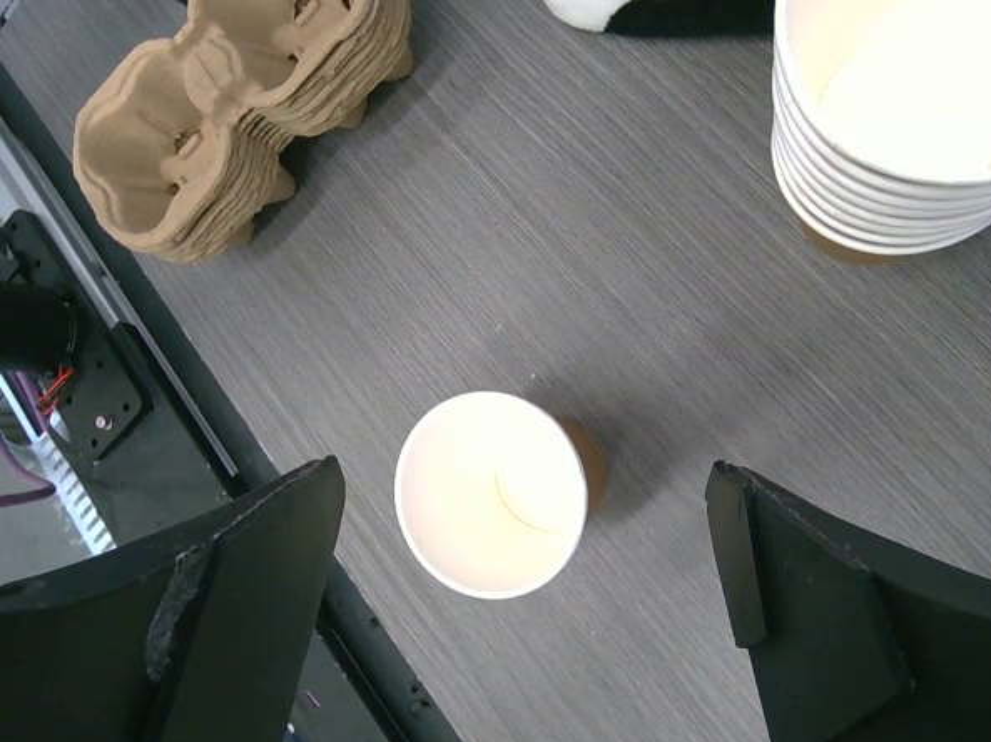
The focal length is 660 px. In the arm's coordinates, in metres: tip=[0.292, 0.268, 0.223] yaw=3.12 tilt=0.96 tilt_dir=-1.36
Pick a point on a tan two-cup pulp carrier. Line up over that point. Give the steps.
Tan two-cup pulp carrier: pixel (184, 132)
Going straight down, the gripper lands at: (654, 454)
Error right in the picture ≈ -0.279 m
Error up in the picture ≈ 0.193 m
Picture right, in the arm's axes = (cos(yaw), sin(yaw)) = (cos(3.12), sin(3.12)) = (-1.000, 0.022)
Picture up, in the arm's axes = (-sin(yaw), cos(yaw)) = (-0.022, -1.000)
Move = error right × picture right + error up × picture up = -0.279 × (-1.000, 0.022) + 0.193 × (-0.022, -1.000) = (0.275, -0.199) m
New position = tip + move = (0.292, 0.268) + (0.275, -0.199) = (0.567, 0.069) m
Length of the move = √(0.275² + (-0.199)²) = 0.339 m
Lined up to begin with (within 0.02 m)? 0.339 ≥ 0.02, so no
